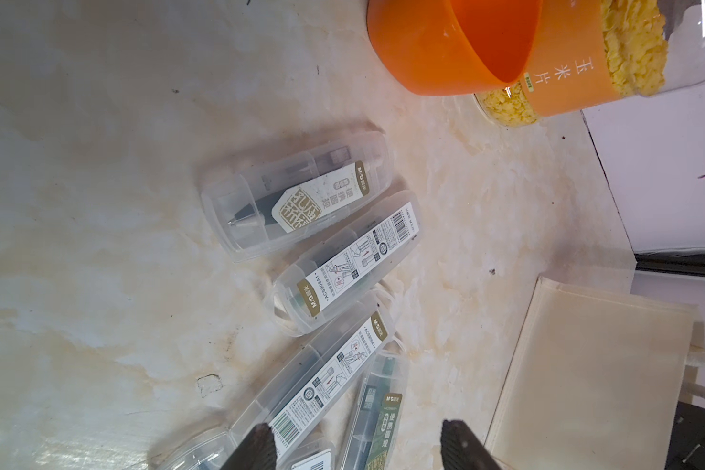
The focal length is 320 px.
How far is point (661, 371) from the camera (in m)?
0.32
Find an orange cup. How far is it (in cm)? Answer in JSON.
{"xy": [451, 39], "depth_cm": 18.4}
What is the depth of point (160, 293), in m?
0.17
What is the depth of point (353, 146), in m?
0.22
